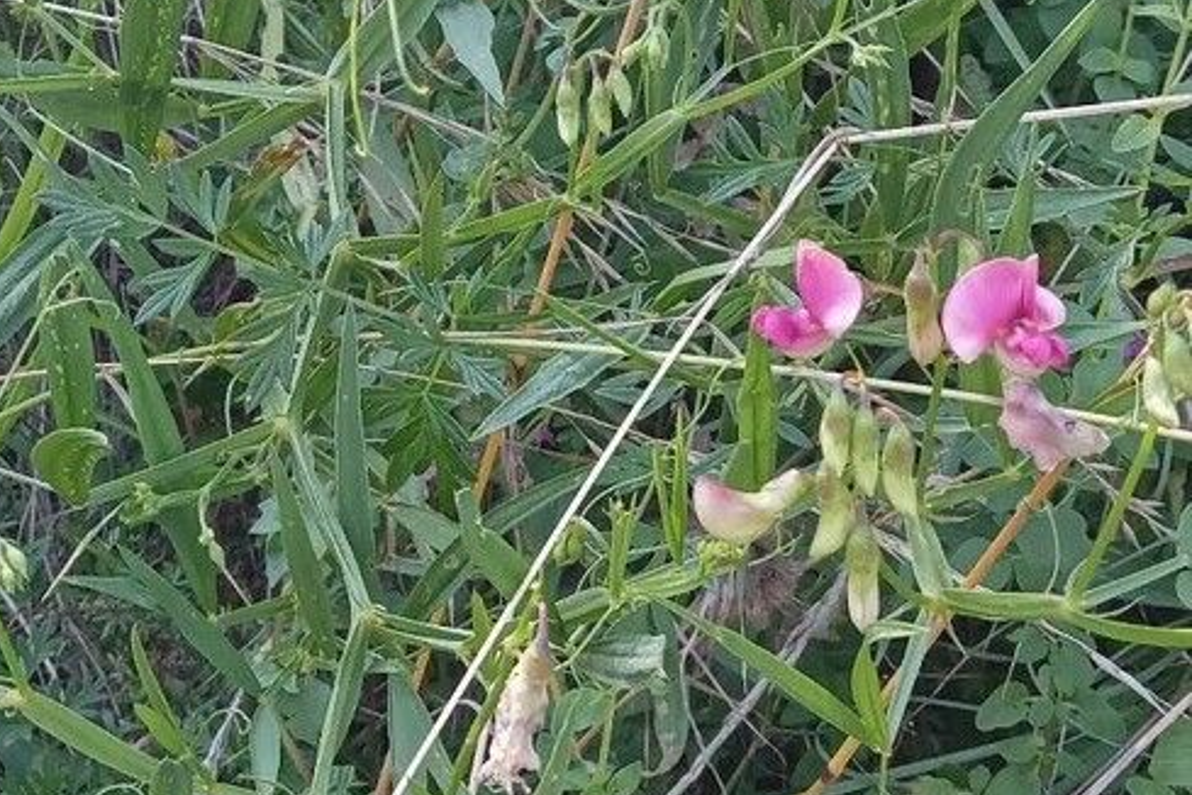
point-to-point distance the wilted flower located at (520, 715)–the flower cluster located at (881, 435) (millimetres)	95
the wilted flower located at (520, 715) len (millimetres)	39
the flower cluster located at (881, 435) real width (millimetres)	84
